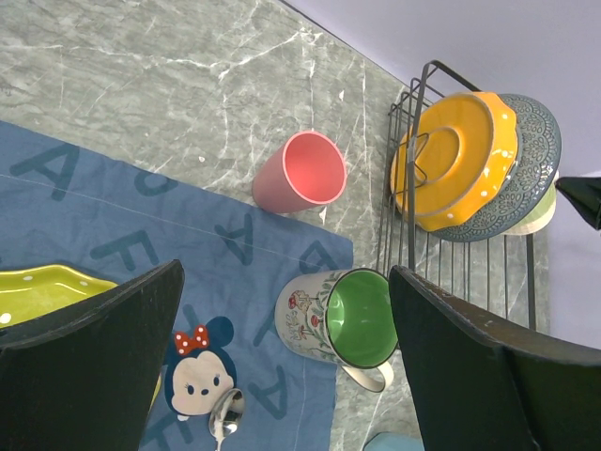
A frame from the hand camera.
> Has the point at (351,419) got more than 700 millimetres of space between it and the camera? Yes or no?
No.
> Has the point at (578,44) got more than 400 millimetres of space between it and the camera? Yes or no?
Yes.
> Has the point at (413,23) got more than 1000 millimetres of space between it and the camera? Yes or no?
No.
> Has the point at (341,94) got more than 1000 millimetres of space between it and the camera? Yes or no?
No.
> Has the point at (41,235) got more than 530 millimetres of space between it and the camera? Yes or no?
No.
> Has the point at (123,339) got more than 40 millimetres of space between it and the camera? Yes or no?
Yes.
